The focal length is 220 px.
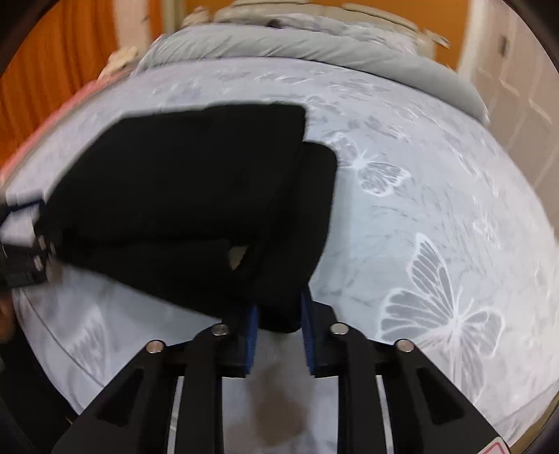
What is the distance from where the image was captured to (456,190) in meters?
0.226

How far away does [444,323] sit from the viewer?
0.423 ft

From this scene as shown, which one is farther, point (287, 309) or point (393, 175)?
point (393, 175)

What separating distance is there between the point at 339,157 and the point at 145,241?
221mm

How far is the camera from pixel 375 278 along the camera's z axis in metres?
0.154

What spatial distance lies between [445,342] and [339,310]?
0.327ft

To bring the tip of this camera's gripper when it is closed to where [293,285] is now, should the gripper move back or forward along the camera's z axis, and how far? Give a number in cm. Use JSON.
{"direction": "back", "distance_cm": 1.9}

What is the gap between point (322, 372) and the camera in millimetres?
65

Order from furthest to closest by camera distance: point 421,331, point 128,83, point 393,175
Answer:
1. point 128,83
2. point 393,175
3. point 421,331

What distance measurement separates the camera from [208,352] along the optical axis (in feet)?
0.207

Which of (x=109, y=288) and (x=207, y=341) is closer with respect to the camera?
(x=207, y=341)

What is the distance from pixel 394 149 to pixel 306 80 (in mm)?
338

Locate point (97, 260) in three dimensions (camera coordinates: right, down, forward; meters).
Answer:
(-0.132, 0.018, 0.113)

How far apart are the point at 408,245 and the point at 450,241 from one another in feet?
0.208

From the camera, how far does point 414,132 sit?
0.315m

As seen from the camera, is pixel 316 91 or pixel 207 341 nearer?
pixel 207 341

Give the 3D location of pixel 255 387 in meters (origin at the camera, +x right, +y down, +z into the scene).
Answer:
(-0.015, 0.092, 0.108)

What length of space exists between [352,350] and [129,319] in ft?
0.500

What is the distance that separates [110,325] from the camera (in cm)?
11.8

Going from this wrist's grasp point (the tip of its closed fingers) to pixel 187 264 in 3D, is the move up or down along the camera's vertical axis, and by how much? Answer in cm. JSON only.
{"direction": "up", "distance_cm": 2.2}

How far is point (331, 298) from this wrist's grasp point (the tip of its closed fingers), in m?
0.039

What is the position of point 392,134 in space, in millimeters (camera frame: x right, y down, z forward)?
(183, -165, 293)

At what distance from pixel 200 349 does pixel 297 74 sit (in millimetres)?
646

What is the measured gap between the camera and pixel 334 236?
175 mm

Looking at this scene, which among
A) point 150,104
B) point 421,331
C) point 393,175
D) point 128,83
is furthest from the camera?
point 128,83

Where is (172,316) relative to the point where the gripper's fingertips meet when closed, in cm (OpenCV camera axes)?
(-7.7, 2.0, 0.1)

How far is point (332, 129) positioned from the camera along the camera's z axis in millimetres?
282
